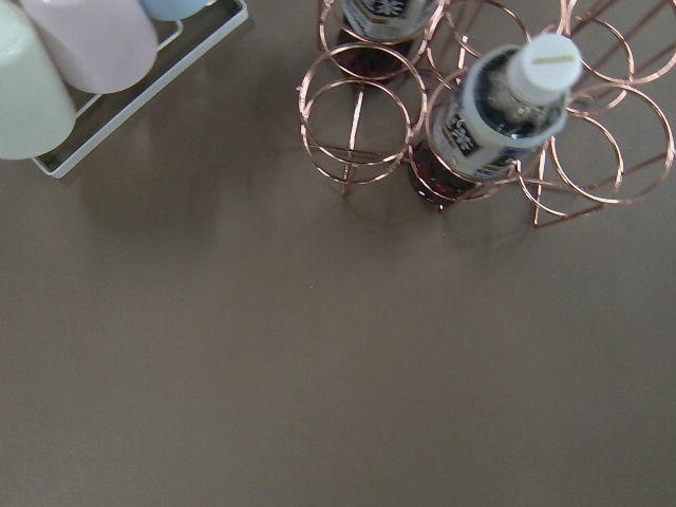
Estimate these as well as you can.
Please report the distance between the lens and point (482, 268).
around 44.5 centimeters
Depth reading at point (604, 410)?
around 43.7 centimeters
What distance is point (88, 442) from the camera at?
around 41.1 centimeters
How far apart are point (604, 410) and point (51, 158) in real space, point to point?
around 53.9 centimeters
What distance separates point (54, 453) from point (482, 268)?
around 40.0 centimeters
